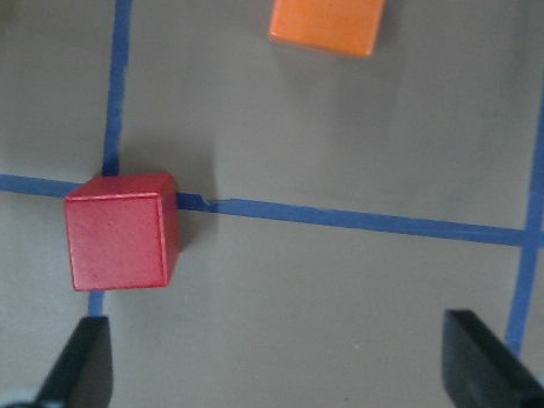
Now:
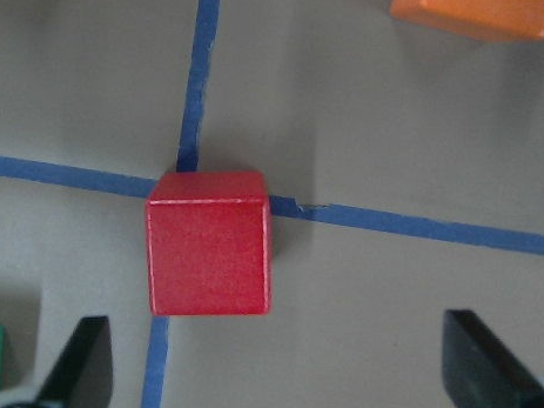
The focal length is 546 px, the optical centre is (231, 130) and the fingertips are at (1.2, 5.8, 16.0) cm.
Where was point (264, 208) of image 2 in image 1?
[160, 200]
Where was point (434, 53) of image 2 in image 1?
[306, 69]
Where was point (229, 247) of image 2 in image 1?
[134, 233]
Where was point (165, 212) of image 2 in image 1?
[80, 206]
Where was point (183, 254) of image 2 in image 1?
[97, 241]
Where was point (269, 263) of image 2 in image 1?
[173, 247]
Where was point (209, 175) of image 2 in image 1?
[126, 178]
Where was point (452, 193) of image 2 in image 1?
[330, 185]
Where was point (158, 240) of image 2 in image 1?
[76, 230]
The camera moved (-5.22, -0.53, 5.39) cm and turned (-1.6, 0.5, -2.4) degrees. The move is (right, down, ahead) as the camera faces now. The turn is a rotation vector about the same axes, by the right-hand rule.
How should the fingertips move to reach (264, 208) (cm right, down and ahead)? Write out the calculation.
In image 1: (160, 200)
Lens distortion: small
With the camera's turn undone = (160, 200) rotated by (1.6, -0.5, 2.4) degrees = (153, 182)
Parallax in x = 153 - 264 = -111 px
Pixels from centre = 153 - 231 = -78 px
Depth = (focal length * move right - pixels from centre * move ahead) / parallax = (546 * (-5.22) - (-78) * 5.39) / (-111) = (-2850.12 - (-420.42)) / (-111) = -2429.7 / (-111) = 21.9 cm
Right of the camera = (x - centre x) * depth / focal length = (264 - 231) * 21.9 / 546 = 1.3 cm
Down from the camera = (y - centre y) * depth / focal length = (208 - 130) * 21.9 / 546 = 3.1 cm
Offset = (right, down, depth) - fingertips = (1.3, 3.1, 21.9) - (1.2, 5.8, 16.0) = (0.1, -2.7, 5.9) cm
If I closed now, would that point be between the fingertips? no
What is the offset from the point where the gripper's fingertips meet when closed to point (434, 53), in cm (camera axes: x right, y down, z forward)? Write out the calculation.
In image 1: (306, 69)
Lens distortion: small
With the camera's turn undone = (306, 69) rotated by (1.6, -0.5, 2.4) degrees = (304, 57)
Parallax in x = 304 - 434 = -130 px
Pixels from centre = 304 - 231 = 73 px
Depth = (focal length * move right - pixels from centre * move ahead) / parallax = (546 * (-5.22) - 73 * 5.39) / (-130) = (-2850.12 - 393.47) / (-130) = -3243.59 / (-130) = 25.0 cm
Right of the camera = (x - centre x) * depth / focal length = (434 - 231) * 25.0 / 546 = 9.3 cm
Down from the camera = (y - centre y) * depth / focal length = (53 - 130) * 25.0 / 546 = -3.5 cm
Offset = (right, down, depth) - fingertips = (9.3, -3.5, 25.0) - (1.2, 5.8, 16.0) = (8.1, -9.3, 9.0) cm
If I closed now, would that point be between the fingertips? no
